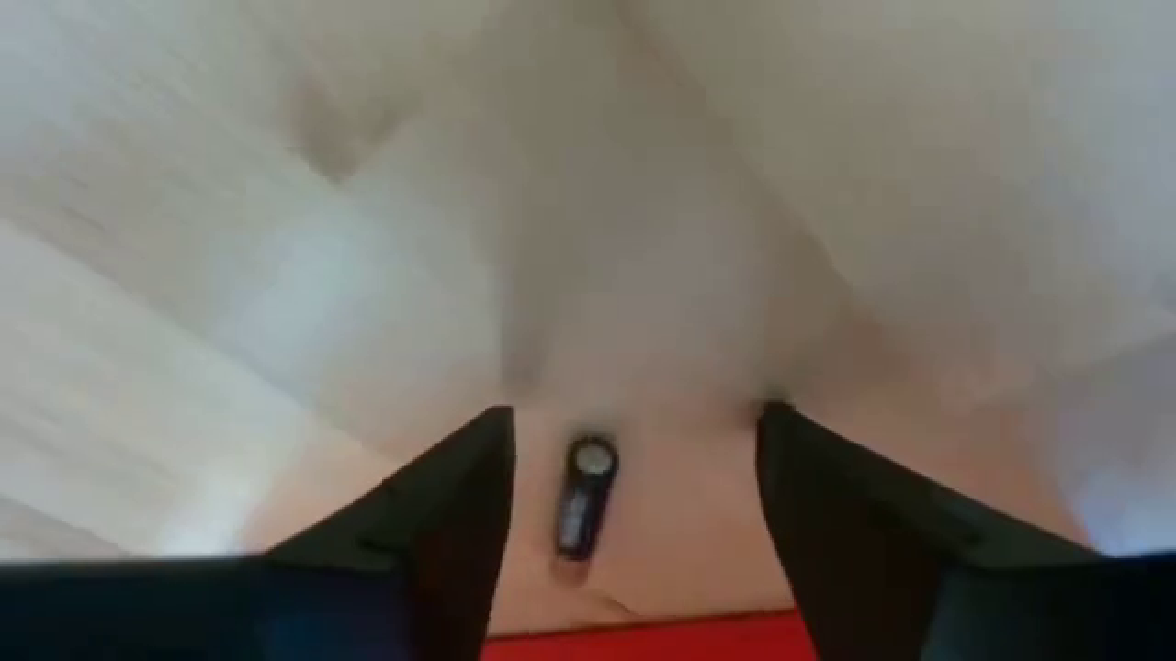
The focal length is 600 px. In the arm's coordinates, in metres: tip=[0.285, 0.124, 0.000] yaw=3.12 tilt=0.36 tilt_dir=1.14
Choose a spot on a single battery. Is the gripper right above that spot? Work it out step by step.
Single battery: at (587, 494)
Where the gripper would land: (646, 426)
Offset right in the picture: about -0.011 m
Offset up in the picture: about -0.017 m
Picture right, in the arm's axes = (cos(yaw), sin(yaw)) = (cos(3.12), sin(3.12)) = (-1.000, 0.022)
Picture up, in the arm's axes = (-sin(yaw), cos(yaw)) = (-0.022, -1.000)
Move = offset right * picture right + offset up * picture up = -0.011 * (-1.000, 0.022) + (-0.017) * (-0.022, -1.000) = (0.011, 0.017) m
Target = tip + move = (0.285, 0.124) + (0.011, 0.017) = (0.296, 0.141) m
Distance to move = sqrt(0.011^2 + 0.017^2) = 0.02025 m
Lined up (within 0.02 m)? 0.02025 >= 0.02, so no
